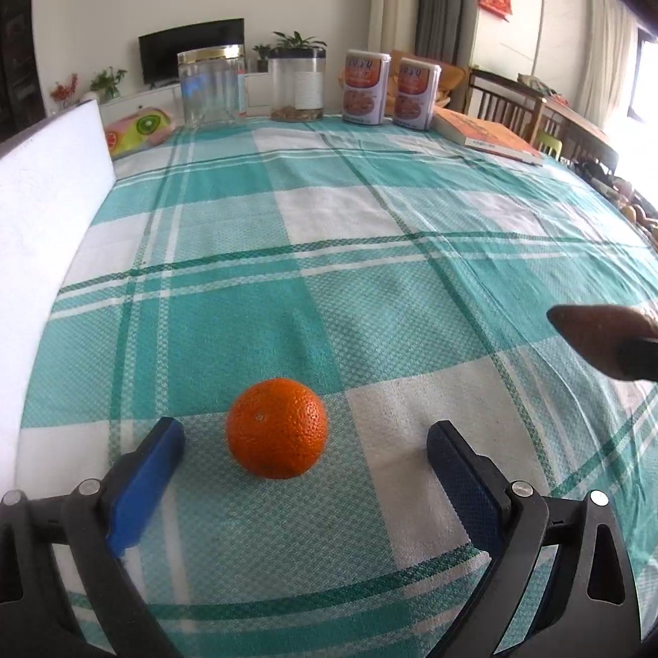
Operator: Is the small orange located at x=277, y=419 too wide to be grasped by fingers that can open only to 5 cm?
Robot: no
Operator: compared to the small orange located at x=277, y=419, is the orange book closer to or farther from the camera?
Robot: farther
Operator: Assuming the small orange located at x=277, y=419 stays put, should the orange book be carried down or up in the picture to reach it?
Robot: down
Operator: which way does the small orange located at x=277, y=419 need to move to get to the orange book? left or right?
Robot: right
